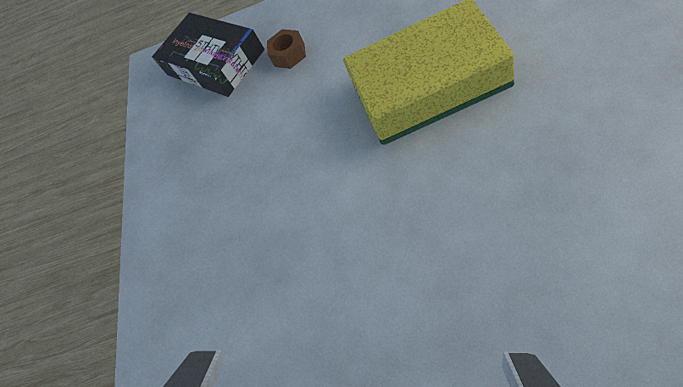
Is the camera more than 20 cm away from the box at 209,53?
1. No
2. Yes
2

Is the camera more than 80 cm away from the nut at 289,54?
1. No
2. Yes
1

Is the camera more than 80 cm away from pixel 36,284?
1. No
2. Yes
2

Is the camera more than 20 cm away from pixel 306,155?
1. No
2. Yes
2

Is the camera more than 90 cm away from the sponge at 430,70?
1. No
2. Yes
1

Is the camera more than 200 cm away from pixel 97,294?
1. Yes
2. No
2

